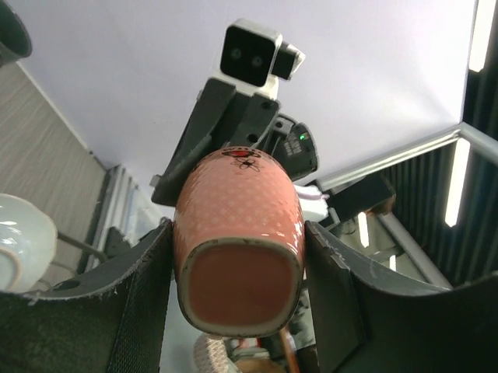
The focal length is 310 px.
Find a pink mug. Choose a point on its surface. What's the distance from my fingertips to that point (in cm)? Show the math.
Where the fingertips would meet: pixel (242, 225), depth ≈ 14.9 cm
Pink mug: pixel (239, 231), depth ≈ 11.2 cm
Forward = object depth - fingertip depth = 11.2 - 14.9 = -3.7 cm
Right of the fingertips ≈ 0.0 cm
Down from the fingertips ≈ -0.3 cm
Total distance = sqrt(forward^2 + right^2 + down^2) = sqrt((-3.7)^2 + 0.0^2 + (-0.3)^2) = 3.7 cm
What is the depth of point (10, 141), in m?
0.434
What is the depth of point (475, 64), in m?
2.282
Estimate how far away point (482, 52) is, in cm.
218.4
